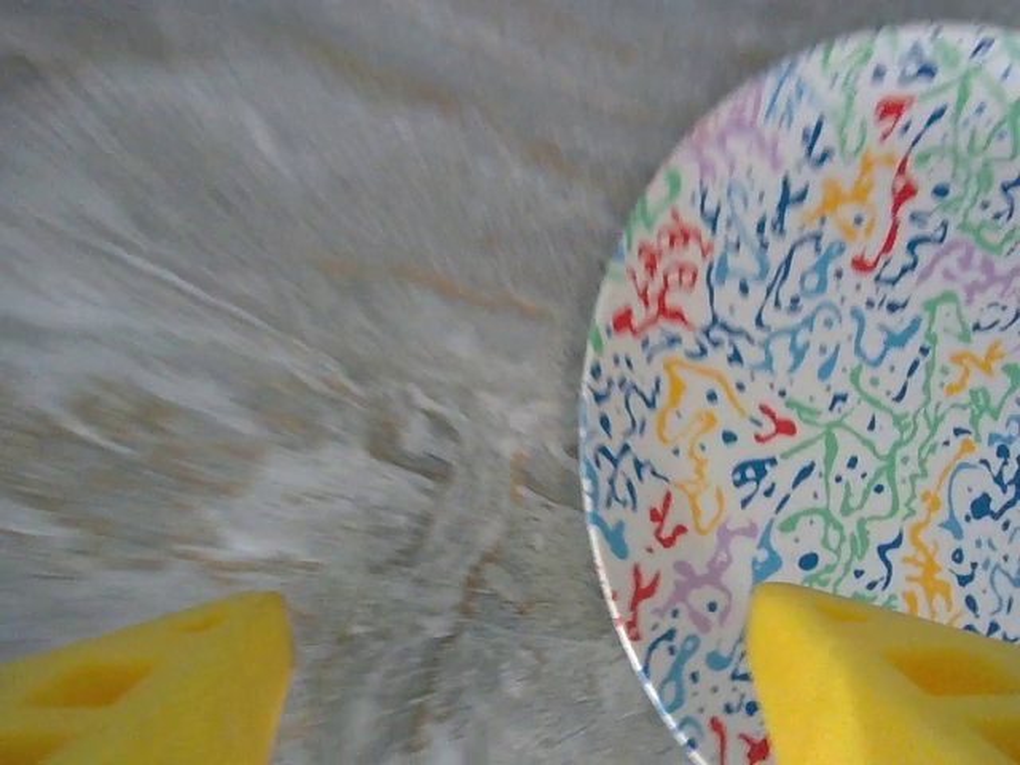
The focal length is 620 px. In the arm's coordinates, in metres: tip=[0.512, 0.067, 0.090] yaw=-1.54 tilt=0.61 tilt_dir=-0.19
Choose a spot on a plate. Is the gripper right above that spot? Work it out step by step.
Plate: pixel (802, 383)
Going straight down, the gripper lands at: (476, 557)
Error right in the image: about 0.093 m
Error up in the image: about 0.046 m
Image right, in the arm's axes = (cos(yaw), sin(yaw)) = (cos(-1.54), sin(-1.54)) = (0.031, -1.000)
Image up, in the arm's axes = (-sin(yaw), cos(yaw)) = (1.000, 0.031)
Move = error right * image right + error up * image up = 0.093 * (0.031, -1.000) + 0.046 * (1.000, 0.031) = (0.049, -0.092) m
Target = tip + move = (0.512, 0.067) + (0.049, -0.092) = (0.561, -0.025) m
Length of the move = sqrt(0.049^2 + (-0.092)^2) = 0.104 m
Lined up (within 0.02 m)? 0.104 >= 0.02, so no
